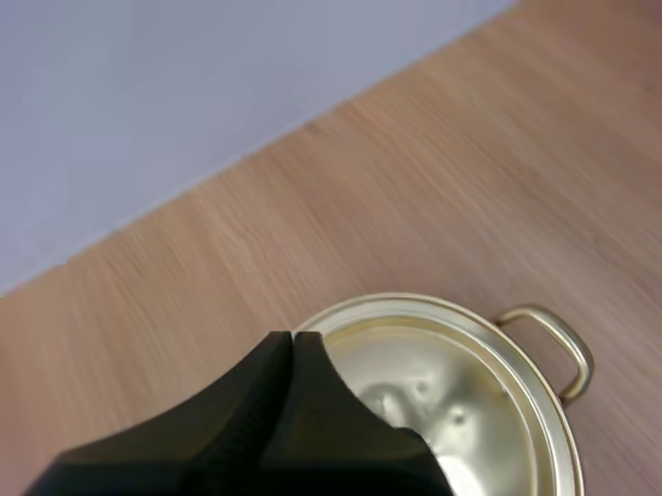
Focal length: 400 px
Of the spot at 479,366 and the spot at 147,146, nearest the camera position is the spot at 479,366.
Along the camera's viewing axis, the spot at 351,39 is 357 millimeters out.
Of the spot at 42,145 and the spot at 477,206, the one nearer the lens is the spot at 42,145.
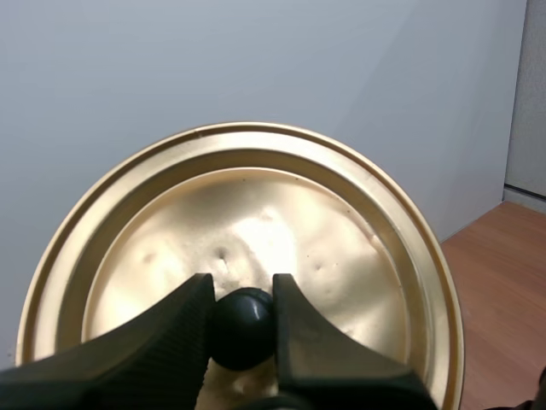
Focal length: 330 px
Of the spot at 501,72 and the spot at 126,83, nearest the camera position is the spot at 126,83.
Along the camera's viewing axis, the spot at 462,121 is 575 millimeters out.
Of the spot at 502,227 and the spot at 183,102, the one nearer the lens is the spot at 183,102.
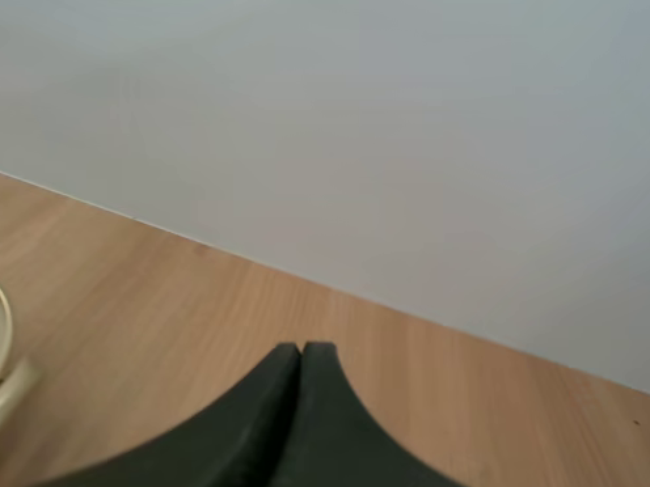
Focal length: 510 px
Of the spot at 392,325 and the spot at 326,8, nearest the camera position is the spot at 326,8.
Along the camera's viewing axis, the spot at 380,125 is 423 millimeters out.
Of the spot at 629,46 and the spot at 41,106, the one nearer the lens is the spot at 629,46.
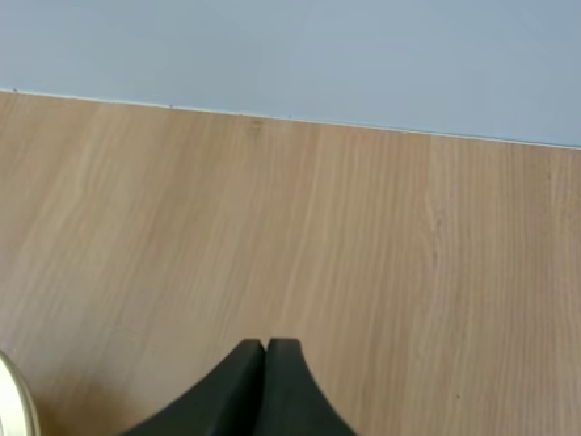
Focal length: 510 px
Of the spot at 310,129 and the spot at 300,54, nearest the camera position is the spot at 300,54.
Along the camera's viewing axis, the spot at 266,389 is 93 millimeters out.
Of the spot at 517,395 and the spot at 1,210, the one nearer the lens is the spot at 517,395.
